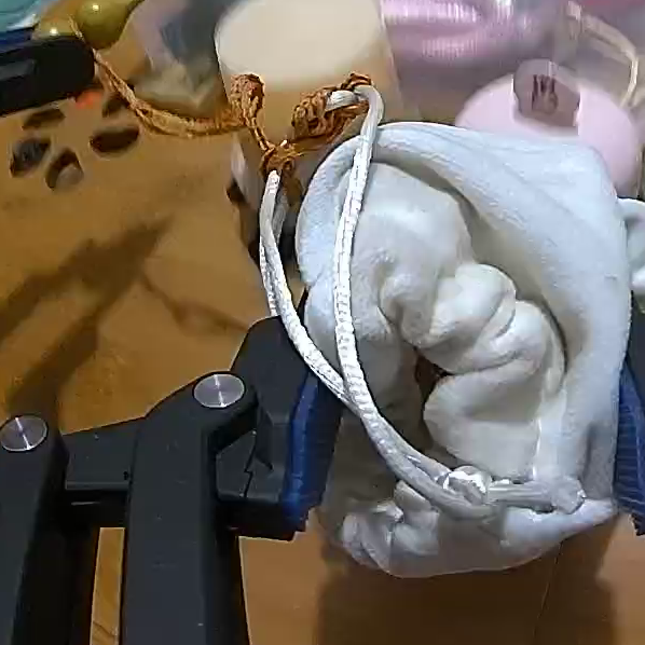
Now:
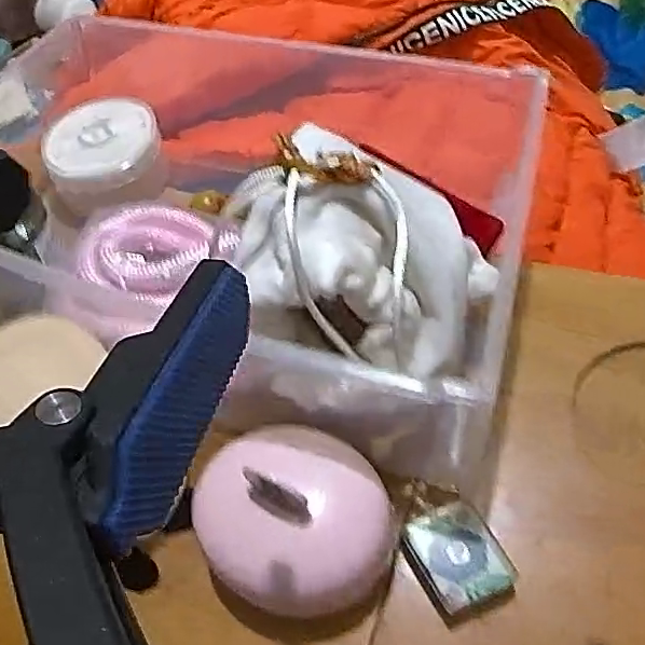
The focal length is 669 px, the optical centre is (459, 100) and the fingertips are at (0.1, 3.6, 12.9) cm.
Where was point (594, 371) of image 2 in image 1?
out of view
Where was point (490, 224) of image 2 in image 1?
out of view
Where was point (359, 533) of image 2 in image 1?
[621, 140]
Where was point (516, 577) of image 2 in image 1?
out of view
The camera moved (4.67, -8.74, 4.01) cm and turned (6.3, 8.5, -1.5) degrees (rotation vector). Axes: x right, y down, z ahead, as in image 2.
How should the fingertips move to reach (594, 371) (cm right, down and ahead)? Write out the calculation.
Match in image 1: out of view, so can't triangulate
Depth by eye: about 25.2 cm
Right of the camera: about 5.5 cm
Down from the camera: about 11.0 cm
Offset = (right, down, depth) - fingertips = (5.5, 11.0, 25.2) - (0.1, 3.6, 12.9) = (5.4, 7.4, 12.3) cm
Between the fingers? no
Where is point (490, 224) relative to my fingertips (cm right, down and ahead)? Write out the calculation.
Match in image 1: out of view, so can't triangulate
Depth by eye: about 26.7 cm
Right of the camera = (x - centre x) * depth / focal length = (490 - 459) * 26.7 / 669 = 1.2 cm
Down from the camera = (y - centre y) * depth / focal length = (224 - 100) * 26.7 / 669 = 4.9 cm
Offset = (right, down, depth) - fingertips = (1.2, 4.9, 26.7) - (0.1, 3.6, 12.9) = (1.1, 1.3, 13.8) cm
Between the fingers? no
